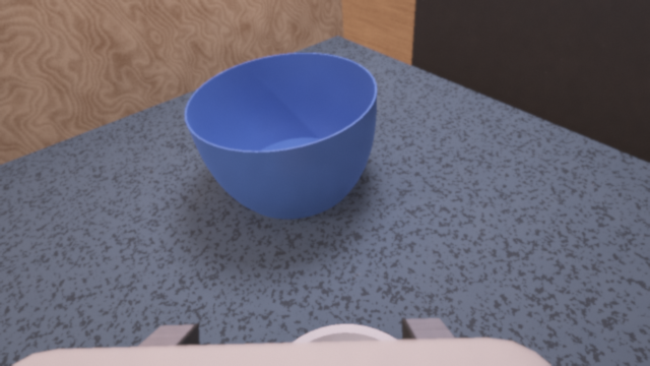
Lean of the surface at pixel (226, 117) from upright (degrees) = 9
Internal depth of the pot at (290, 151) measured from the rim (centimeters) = 8.2
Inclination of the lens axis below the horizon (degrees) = 42
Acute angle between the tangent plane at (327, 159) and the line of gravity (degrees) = 2
